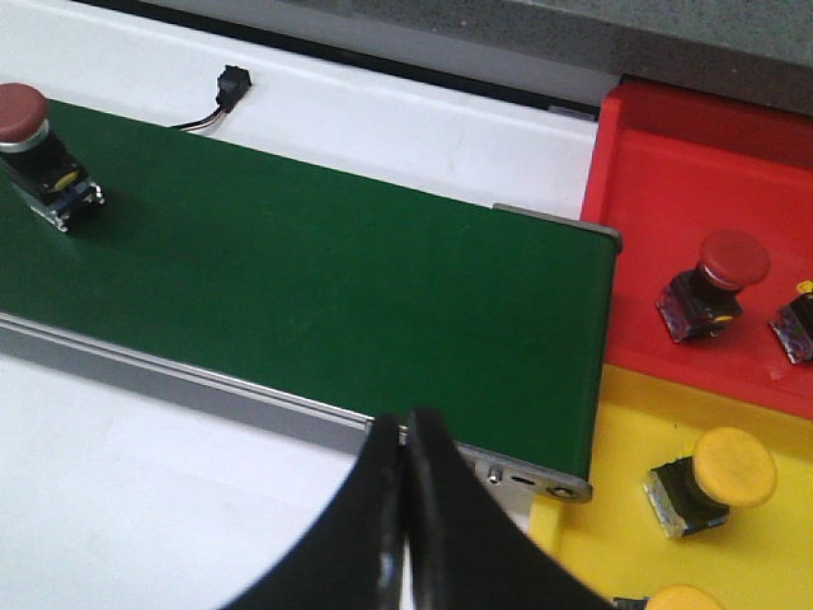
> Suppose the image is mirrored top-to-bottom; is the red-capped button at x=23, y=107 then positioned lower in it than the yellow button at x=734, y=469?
yes
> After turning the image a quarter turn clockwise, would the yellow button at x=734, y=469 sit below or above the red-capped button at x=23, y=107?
below
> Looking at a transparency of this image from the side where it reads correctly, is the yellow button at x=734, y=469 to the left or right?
right
